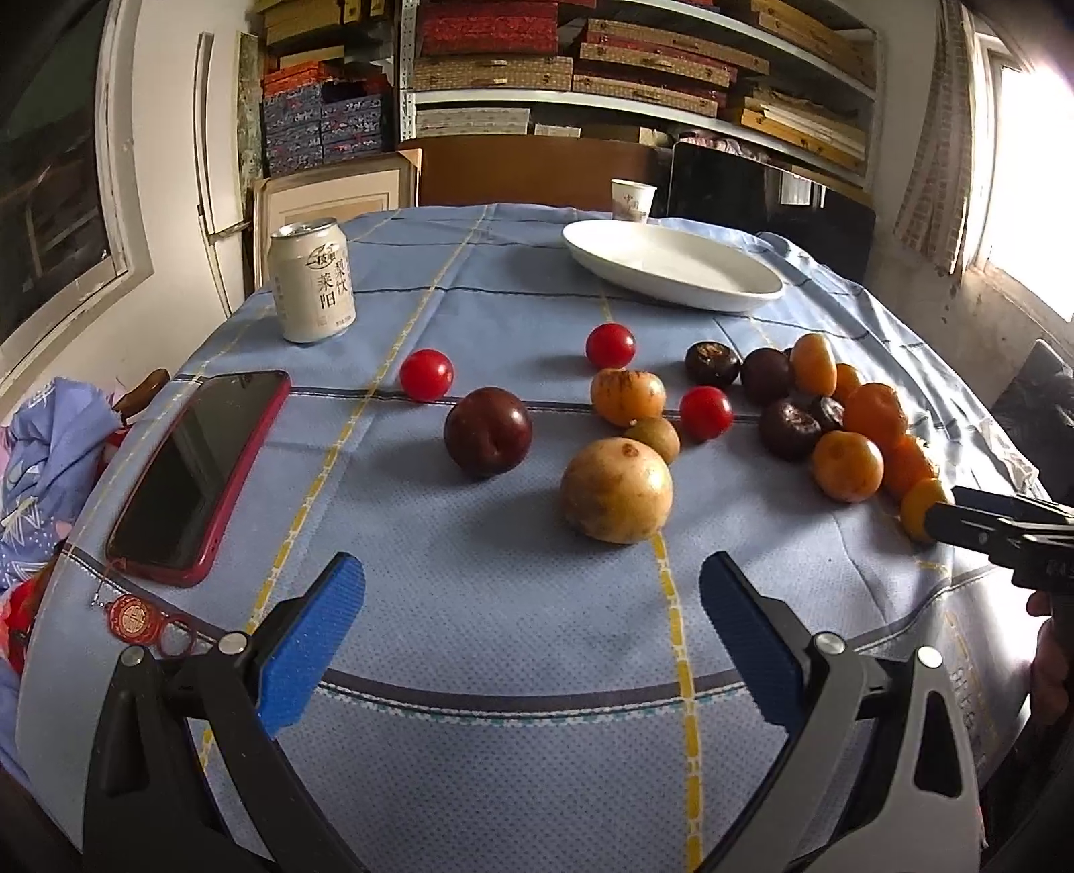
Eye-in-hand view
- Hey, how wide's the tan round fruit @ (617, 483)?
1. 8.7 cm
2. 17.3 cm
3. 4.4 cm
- 3.
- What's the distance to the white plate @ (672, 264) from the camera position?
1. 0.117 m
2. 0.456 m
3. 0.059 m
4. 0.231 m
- 2.
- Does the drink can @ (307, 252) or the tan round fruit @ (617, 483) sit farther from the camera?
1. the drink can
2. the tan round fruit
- 1.
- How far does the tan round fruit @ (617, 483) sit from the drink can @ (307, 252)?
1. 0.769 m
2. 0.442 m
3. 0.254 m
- 3.
